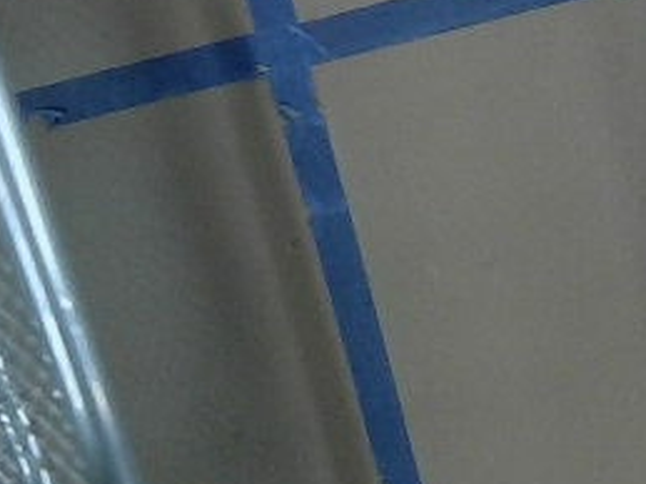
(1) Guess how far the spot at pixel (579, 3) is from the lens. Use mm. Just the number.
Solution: 253
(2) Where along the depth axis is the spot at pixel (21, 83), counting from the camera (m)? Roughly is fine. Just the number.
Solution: 0.27
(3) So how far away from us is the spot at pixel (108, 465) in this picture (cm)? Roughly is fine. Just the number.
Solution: 15
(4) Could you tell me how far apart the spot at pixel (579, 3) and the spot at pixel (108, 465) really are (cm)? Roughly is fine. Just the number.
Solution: 15
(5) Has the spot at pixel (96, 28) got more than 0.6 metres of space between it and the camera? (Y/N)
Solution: N
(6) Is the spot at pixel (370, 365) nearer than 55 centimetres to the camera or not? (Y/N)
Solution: Y
